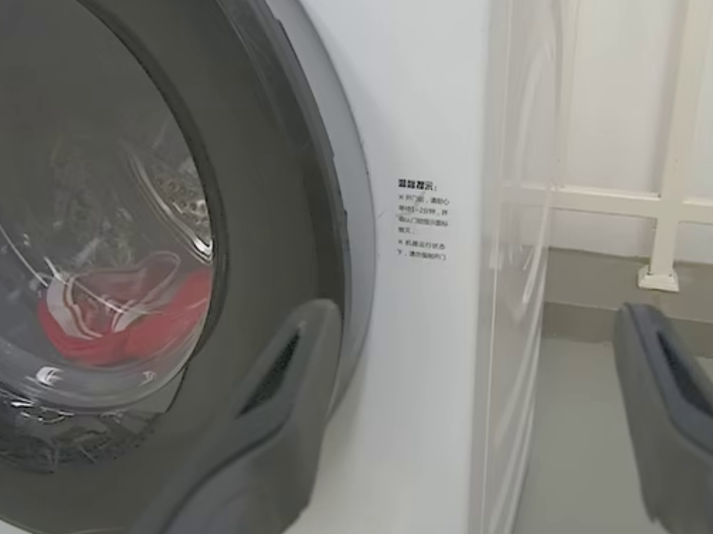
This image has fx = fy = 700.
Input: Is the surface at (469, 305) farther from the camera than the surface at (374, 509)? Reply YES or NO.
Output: NO.
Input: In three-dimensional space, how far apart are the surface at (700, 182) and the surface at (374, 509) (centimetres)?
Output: 112.2
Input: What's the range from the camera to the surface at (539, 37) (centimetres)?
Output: 49.9
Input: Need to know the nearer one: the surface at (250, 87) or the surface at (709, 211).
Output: surface at (250, 87)
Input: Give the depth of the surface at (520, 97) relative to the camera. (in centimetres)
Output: 45.8
